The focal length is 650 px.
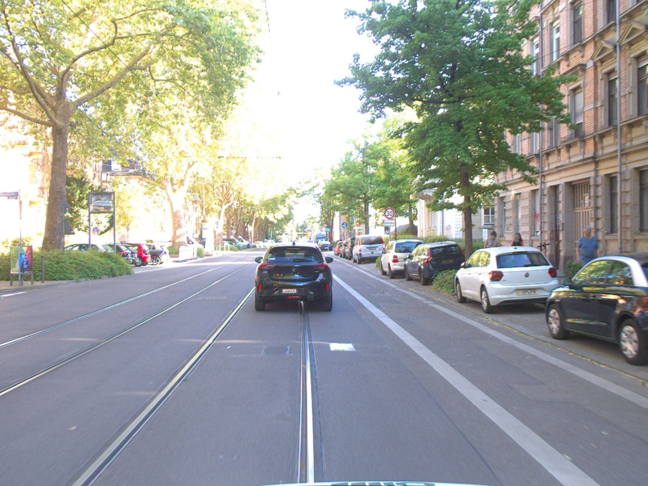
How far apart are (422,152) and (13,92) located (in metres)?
21.5

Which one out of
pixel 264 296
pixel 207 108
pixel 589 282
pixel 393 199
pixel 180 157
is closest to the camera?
pixel 589 282

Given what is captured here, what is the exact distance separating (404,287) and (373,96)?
6.67m

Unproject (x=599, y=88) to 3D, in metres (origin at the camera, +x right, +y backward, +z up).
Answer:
(10.11, -23.63, 5.42)

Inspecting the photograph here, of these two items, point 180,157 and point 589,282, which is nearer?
point 589,282

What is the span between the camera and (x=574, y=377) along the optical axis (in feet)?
25.3

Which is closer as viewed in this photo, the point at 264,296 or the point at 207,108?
the point at 264,296

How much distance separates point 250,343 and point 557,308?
17.6ft

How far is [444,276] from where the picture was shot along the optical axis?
2149 centimetres

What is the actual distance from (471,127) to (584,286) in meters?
9.10

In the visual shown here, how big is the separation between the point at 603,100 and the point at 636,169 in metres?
3.35

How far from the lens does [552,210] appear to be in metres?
28.3

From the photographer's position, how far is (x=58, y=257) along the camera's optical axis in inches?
1030

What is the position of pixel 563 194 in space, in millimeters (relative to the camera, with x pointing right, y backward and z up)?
(9809, -26436, 1903)

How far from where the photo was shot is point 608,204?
23.2 meters

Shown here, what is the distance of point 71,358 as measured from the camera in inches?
349

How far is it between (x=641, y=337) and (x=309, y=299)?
22.7 ft

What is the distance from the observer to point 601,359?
9.12 metres

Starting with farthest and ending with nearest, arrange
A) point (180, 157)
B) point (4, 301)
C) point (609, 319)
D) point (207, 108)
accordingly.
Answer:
point (180, 157) > point (207, 108) > point (4, 301) > point (609, 319)

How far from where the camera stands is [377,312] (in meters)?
14.3

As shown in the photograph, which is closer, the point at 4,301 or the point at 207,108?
the point at 4,301

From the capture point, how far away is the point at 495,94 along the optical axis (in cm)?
1750

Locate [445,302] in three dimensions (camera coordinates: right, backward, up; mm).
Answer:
(3345, -17903, -1559)
